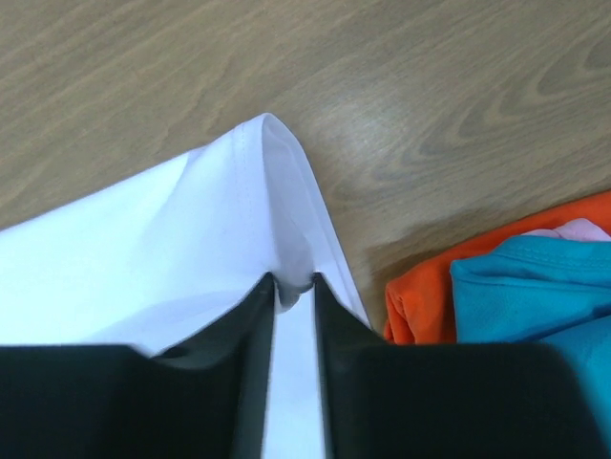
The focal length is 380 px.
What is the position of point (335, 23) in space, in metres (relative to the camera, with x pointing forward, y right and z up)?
(0.187, 0.014, 0.104)

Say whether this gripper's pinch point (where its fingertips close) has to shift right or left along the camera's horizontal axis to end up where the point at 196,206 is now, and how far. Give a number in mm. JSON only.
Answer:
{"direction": "left", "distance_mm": 49}

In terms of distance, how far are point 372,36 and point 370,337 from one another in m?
0.161

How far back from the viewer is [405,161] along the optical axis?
0.197 m

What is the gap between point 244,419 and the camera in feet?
0.271

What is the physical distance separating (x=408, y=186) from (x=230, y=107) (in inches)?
4.01

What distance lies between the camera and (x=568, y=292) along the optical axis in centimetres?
15.3

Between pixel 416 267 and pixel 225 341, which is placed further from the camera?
pixel 416 267

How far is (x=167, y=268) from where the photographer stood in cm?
19.9

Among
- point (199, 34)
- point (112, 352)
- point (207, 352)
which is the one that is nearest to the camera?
point (112, 352)

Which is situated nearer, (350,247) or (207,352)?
(207,352)

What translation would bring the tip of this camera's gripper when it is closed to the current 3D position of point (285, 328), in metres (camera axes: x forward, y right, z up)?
(0.064, -0.007, -0.035)

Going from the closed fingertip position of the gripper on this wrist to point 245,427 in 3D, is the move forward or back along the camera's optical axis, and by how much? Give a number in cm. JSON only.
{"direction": "back", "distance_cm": 6.5}

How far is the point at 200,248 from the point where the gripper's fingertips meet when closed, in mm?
63

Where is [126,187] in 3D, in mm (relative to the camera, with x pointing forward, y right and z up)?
(201, -98, 23)

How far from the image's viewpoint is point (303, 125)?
19.5cm

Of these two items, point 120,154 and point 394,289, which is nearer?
point 394,289

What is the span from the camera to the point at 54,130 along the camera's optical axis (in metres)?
0.196

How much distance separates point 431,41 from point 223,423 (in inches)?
7.65

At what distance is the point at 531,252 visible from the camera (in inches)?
6.42

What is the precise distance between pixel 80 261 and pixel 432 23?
226 mm

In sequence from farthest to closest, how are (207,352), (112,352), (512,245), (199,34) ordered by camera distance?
(199,34)
(512,245)
(207,352)
(112,352)

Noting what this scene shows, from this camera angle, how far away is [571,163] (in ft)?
0.645

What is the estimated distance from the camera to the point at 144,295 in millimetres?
207

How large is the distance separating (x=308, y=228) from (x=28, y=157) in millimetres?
155

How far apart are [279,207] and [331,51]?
0.086 metres

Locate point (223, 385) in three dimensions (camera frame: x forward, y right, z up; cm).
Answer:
(6.4, -1.4, -2.6)
